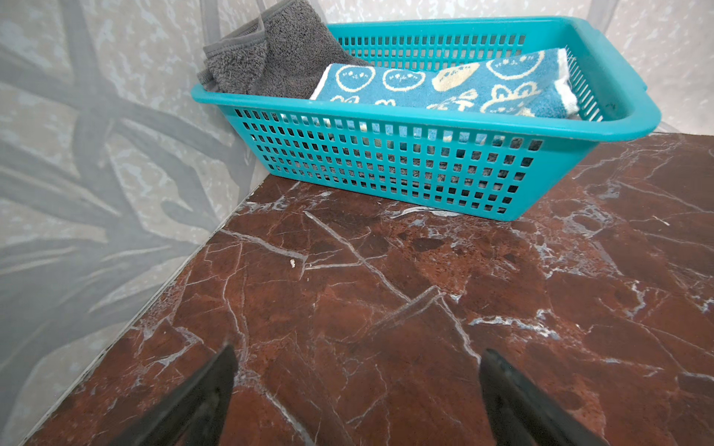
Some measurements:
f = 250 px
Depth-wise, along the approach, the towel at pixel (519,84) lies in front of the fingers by 20.3 cm.
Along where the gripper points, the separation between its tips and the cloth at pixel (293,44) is 30.4 cm.
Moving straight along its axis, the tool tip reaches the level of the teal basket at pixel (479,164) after 12.1 cm.
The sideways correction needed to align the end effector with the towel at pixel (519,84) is 15.8 cm right.
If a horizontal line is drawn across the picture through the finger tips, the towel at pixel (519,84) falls above it.
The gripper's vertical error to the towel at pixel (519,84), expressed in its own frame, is 9.0 cm up.
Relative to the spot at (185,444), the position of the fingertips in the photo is higher.
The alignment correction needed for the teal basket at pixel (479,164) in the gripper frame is 9.4 cm right and 4.0 cm up.
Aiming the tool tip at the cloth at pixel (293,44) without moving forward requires 7.1 cm left and 13.2 cm up.
